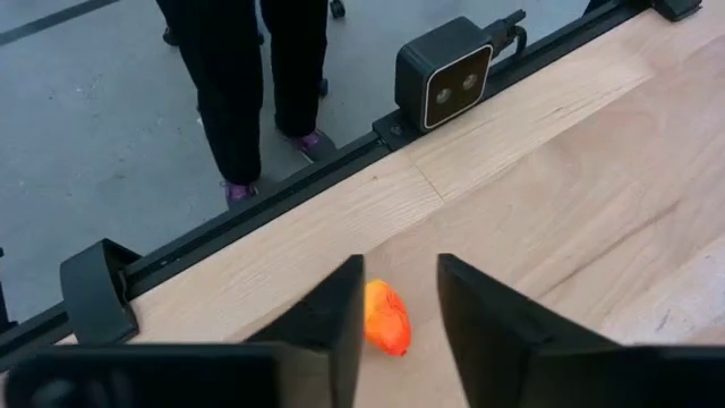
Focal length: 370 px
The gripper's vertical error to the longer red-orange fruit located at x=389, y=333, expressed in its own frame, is 5.2 centimeters down.
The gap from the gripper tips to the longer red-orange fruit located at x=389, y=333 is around 6.2 centimeters.
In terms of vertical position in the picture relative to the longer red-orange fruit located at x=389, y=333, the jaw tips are further up.
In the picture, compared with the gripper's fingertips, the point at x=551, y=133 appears higher.
